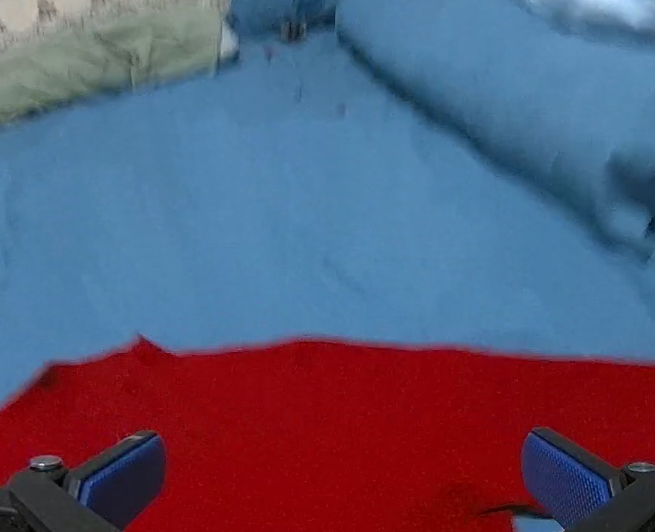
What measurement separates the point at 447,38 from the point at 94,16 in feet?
3.314

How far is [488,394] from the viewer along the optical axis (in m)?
0.368

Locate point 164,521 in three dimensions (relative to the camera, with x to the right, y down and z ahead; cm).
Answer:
(-10.0, 15.3, 30.0)

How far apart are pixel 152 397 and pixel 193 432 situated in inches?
1.97

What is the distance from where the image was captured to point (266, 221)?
585 millimetres

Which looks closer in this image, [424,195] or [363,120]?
[424,195]

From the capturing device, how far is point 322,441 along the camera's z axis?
34.7cm

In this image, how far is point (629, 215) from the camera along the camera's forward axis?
469 mm

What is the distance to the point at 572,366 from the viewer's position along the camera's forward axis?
38.1 cm

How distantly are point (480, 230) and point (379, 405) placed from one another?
239mm

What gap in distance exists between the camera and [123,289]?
50.6cm

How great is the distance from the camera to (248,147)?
750mm

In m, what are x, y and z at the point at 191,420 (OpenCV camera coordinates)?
(-0.095, 0.106, 0.366)

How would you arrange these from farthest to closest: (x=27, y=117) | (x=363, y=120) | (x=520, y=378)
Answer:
1. (x=27, y=117)
2. (x=363, y=120)
3. (x=520, y=378)

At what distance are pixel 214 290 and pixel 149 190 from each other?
0.790 feet

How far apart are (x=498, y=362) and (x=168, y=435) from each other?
243 millimetres

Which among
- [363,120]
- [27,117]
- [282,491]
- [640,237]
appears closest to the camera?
[282,491]

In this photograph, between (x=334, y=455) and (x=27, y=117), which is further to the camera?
(x=27, y=117)

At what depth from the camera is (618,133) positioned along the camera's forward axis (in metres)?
0.458

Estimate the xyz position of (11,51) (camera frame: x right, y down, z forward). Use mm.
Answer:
(-739, -515, 1079)

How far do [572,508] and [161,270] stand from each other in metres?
0.479

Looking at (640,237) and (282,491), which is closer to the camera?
(282,491)

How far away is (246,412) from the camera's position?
1.218 ft
